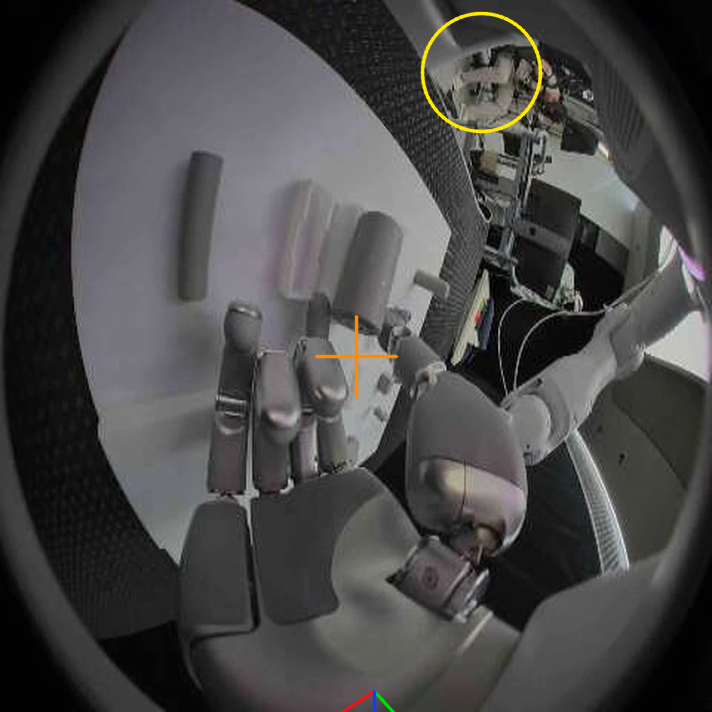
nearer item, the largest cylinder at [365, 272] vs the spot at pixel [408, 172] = the largest cylinder at [365, 272]
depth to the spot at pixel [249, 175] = 7.9 centimeters
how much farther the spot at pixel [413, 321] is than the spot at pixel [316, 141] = 19.8 centimeters
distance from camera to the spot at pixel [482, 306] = 121.9 centimeters
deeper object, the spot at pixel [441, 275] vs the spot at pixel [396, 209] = the spot at pixel [441, 275]
